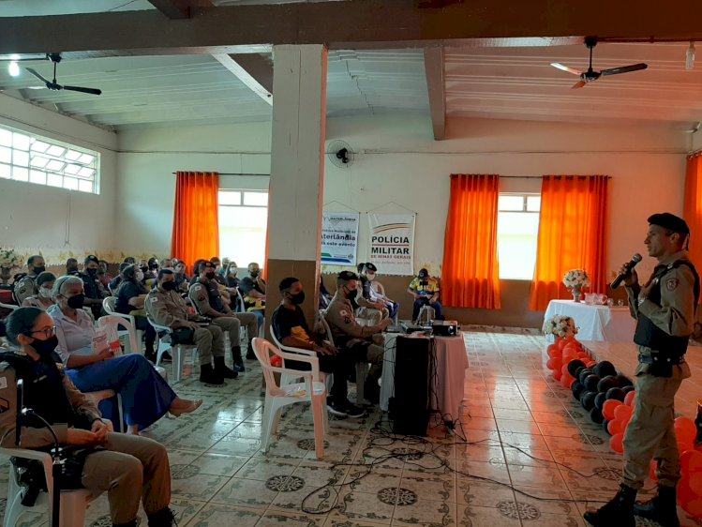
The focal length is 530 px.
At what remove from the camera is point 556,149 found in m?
8.94

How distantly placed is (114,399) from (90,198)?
778 cm

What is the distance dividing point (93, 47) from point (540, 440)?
200 inches

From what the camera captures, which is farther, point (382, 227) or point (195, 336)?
point (382, 227)

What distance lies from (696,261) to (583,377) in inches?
185

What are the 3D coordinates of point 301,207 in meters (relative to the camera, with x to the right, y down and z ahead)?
(-0.43, -0.49, 4.57)

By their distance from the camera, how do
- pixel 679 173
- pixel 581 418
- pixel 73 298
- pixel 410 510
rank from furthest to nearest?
pixel 679 173, pixel 581 418, pixel 73 298, pixel 410 510

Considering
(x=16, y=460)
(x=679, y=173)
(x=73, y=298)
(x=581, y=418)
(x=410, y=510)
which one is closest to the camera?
(x=16, y=460)

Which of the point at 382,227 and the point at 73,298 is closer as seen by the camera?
the point at 73,298

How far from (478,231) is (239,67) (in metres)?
4.90

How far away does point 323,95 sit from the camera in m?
4.61

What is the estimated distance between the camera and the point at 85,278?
6.51m

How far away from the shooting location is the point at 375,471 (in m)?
3.06

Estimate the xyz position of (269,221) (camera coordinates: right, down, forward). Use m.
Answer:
(-0.72, -0.37, 4.67)

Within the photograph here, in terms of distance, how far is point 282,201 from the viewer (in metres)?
4.60

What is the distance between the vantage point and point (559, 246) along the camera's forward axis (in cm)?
885

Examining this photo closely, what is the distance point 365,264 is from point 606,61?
3933mm

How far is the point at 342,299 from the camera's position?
4.50 metres

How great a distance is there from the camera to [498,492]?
284cm

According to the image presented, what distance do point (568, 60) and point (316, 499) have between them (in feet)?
18.1

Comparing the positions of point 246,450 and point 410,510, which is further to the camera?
point 246,450

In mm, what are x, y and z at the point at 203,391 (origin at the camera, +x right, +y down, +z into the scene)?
(-1290, 1122, 4612)

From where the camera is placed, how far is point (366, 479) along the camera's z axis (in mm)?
2949
